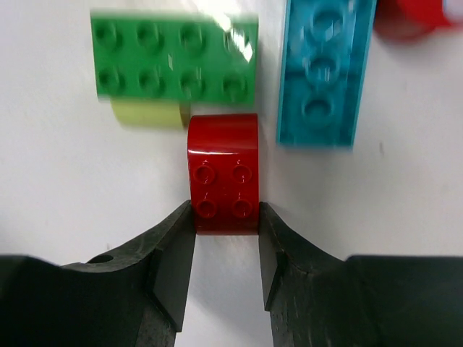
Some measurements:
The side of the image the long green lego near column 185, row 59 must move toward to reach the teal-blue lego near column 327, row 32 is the right.
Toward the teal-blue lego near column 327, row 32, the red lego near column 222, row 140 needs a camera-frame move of 4.0 cm to the right, 3.9 cm up and 1.8 cm back.
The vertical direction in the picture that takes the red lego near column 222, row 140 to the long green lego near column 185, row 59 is up.
